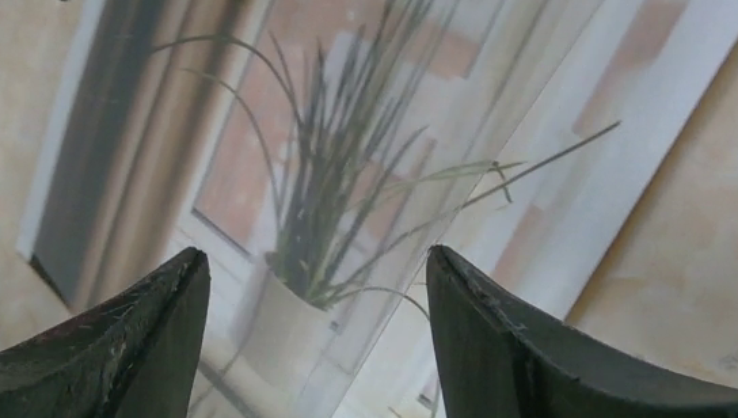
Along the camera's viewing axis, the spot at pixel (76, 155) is 0.334 meters out.
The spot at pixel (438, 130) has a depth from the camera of 0.217 meters.
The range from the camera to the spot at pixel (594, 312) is 0.195 meters.
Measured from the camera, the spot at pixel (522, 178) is 0.202 meters away.
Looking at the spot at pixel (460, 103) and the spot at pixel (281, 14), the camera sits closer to the spot at pixel (460, 103).
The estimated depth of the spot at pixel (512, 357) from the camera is 0.085 meters.
